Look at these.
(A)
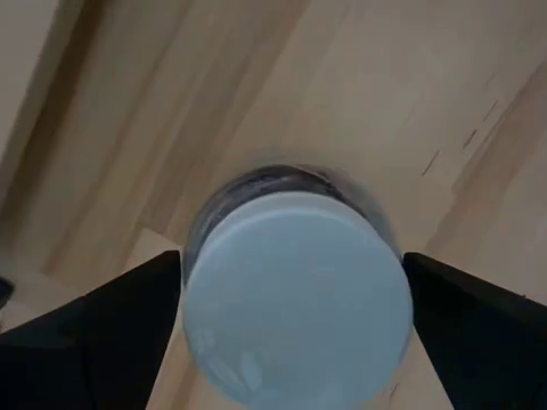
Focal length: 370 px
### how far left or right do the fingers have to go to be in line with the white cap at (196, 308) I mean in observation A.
0.025 meters left

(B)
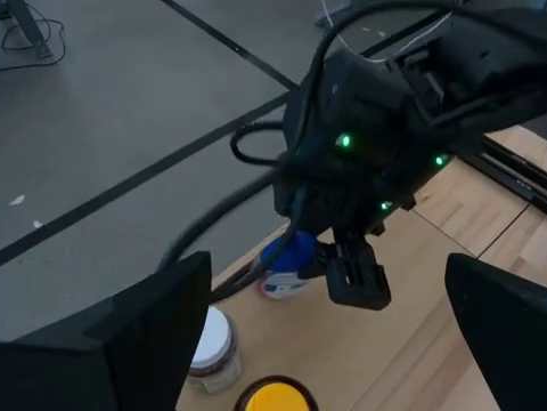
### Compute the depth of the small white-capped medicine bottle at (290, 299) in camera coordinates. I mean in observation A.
about 0.081 meters

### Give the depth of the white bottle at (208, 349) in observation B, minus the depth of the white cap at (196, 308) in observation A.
0.224 meters

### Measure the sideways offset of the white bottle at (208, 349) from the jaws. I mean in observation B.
0.088 meters left

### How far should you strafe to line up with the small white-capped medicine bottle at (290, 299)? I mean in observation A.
0.004 meters left

